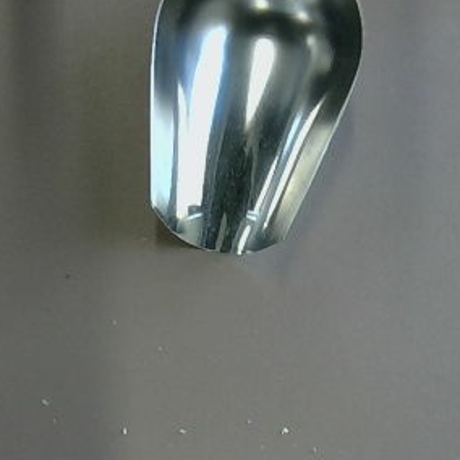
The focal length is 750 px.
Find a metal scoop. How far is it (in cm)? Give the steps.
Position in the image: (258, 21)
Endpoints: (153, 78), (351, 89)
Span in pixels = √((351 - 153)² + (89 - 78)²) = 198 px
Physical span ≈ 9.2 cm
Distance from the camera = focal length · physical span / span in pixels = 750 · 9.2 / 198 = 34.8 cm
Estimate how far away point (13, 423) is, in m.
0.38
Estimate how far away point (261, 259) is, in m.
0.38
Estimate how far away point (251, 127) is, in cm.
36.2
